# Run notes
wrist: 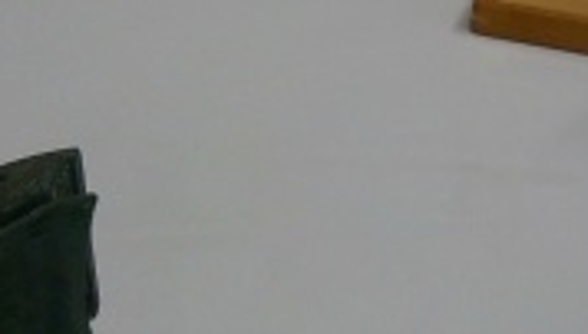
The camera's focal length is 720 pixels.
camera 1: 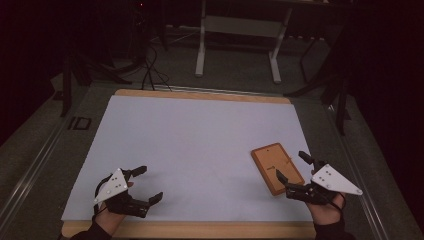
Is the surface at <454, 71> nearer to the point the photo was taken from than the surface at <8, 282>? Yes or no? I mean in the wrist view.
no

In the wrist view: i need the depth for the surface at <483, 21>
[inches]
16.6 inches

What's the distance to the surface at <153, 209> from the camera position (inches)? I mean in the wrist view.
11.0 inches

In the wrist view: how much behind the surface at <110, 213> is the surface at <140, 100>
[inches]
2.9 inches

